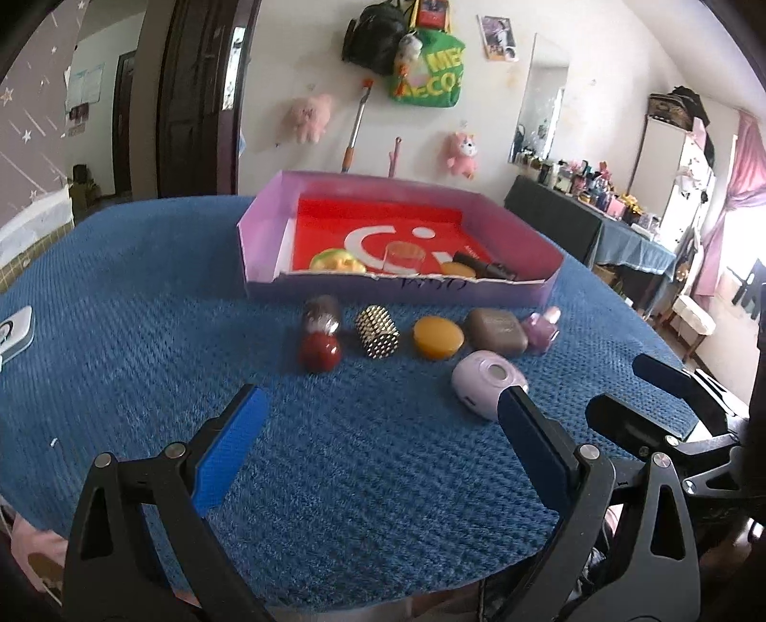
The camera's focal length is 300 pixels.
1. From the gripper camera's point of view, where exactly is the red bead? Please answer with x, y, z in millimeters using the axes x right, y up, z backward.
(-36, -28, -177)
